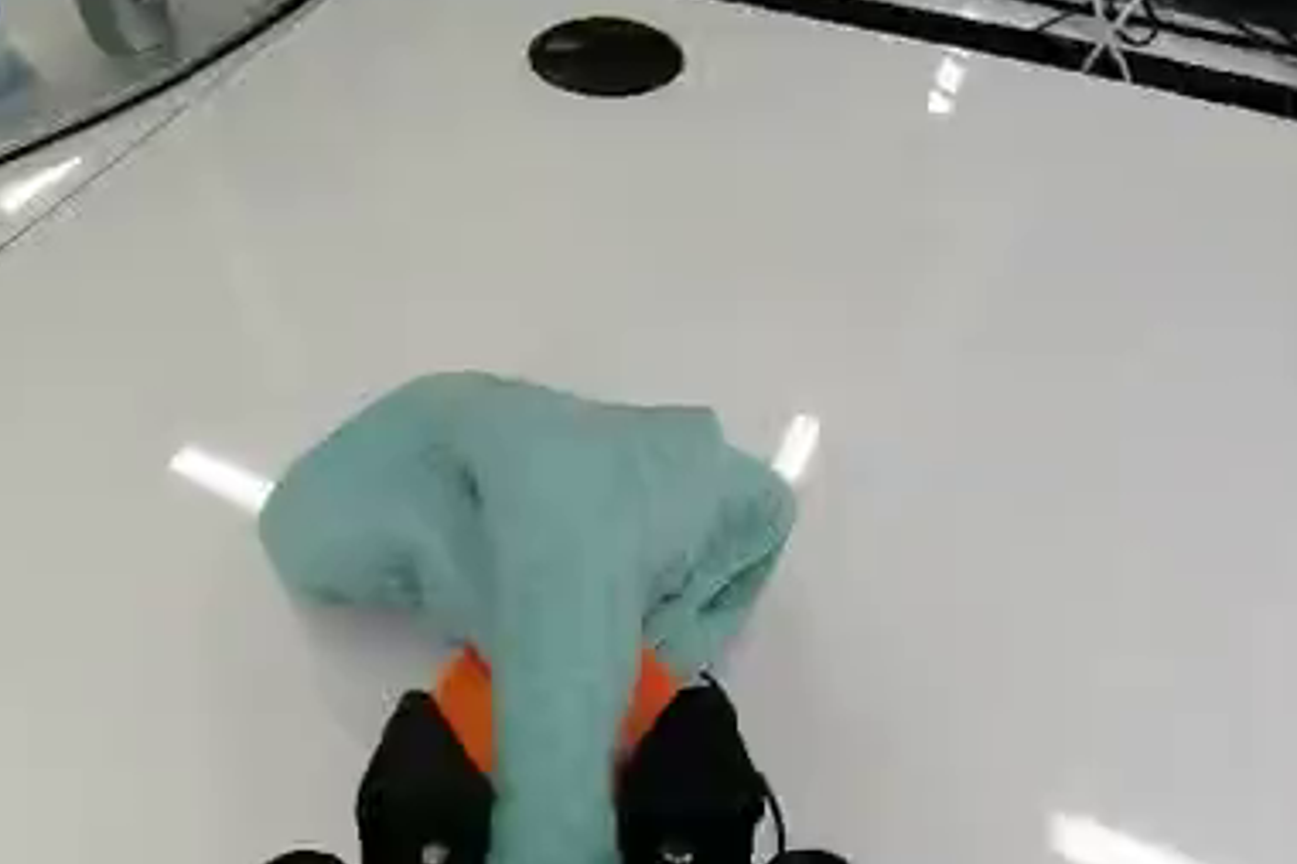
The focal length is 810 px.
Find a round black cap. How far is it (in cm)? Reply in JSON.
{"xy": [602, 52], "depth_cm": 46.5}
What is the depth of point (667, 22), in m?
0.49
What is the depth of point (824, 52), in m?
0.47
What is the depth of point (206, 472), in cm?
29.7
